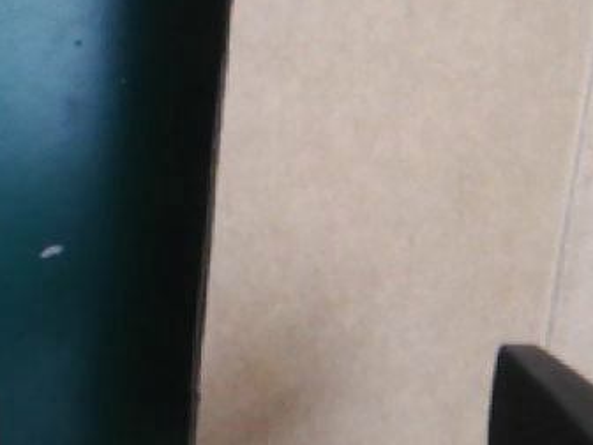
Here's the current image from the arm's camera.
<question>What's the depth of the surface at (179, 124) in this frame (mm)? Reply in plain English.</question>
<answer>Estimated at 151 millimetres.</answer>
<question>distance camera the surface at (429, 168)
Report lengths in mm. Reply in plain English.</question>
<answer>166 millimetres, roughly.</answer>
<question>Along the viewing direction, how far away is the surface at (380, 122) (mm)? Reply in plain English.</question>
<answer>The surface at (380, 122) sits about 155 millimetres away.</answer>
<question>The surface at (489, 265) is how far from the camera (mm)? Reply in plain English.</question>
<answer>The depth is 184 millimetres.</answer>
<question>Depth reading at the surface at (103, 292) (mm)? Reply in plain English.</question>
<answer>The surface at (103, 292) sits about 151 millimetres away.</answer>
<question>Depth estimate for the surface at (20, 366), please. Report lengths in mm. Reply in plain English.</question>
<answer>147 millimetres.</answer>
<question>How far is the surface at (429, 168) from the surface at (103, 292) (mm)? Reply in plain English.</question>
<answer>Approximately 65 millimetres.</answer>
